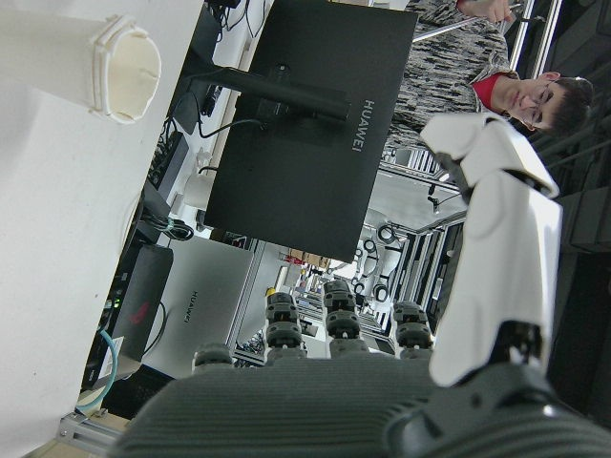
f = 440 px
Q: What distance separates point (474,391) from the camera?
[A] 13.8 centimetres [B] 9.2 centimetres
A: B
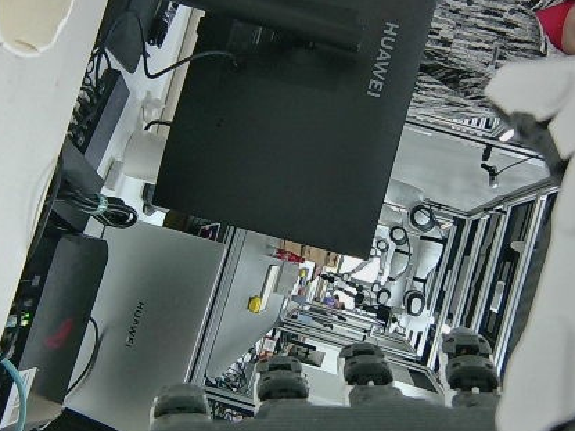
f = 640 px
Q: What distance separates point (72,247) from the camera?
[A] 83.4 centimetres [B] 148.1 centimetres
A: A
